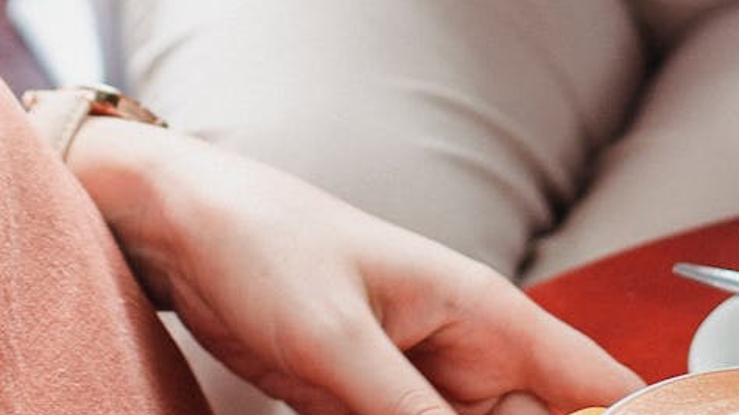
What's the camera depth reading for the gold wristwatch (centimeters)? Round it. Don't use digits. Ninety-six centimetres.
